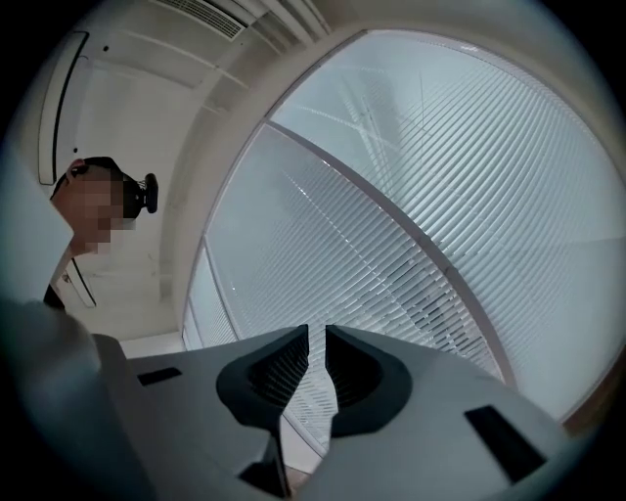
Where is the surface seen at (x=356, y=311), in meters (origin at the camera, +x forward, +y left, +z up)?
(0.387, -0.118, -0.176)

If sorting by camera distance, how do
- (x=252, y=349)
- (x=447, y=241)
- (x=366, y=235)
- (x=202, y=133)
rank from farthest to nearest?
(x=202, y=133) → (x=366, y=235) → (x=447, y=241) → (x=252, y=349)

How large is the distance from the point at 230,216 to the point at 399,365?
919 mm

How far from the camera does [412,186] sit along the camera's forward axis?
1.023ft

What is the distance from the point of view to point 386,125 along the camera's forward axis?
0.33m

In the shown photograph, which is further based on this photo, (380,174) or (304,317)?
(304,317)

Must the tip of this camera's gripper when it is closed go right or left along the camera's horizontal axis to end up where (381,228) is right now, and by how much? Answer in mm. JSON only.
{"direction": "right", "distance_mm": 179}

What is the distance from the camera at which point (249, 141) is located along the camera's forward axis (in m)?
0.72

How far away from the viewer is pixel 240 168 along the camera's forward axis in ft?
2.44

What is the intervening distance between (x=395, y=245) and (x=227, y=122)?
1.35 meters

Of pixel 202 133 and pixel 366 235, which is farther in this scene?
pixel 202 133

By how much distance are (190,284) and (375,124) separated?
1.85 metres

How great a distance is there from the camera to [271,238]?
0.58 metres

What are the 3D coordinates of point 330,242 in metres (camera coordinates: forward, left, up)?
(0.438, -0.047, 0.020)

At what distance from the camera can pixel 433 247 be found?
0.28 m

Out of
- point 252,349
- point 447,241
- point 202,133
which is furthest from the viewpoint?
point 202,133

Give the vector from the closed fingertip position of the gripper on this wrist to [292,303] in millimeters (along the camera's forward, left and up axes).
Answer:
(410, 71, -148)

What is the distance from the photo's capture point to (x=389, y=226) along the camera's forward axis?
1.129 feet

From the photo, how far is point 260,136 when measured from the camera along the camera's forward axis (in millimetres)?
657

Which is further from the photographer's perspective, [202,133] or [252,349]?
[202,133]

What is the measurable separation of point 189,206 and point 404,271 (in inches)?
56.30

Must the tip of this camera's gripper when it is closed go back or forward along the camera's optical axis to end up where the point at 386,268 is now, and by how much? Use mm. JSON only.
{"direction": "forward", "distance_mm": 242}

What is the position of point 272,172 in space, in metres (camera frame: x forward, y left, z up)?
(0.583, 0.181, 0.328)

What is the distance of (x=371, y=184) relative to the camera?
0.36 m

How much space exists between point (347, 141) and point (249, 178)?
51.5 centimetres

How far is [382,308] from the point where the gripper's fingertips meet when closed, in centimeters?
32.0

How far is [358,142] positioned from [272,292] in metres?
0.61
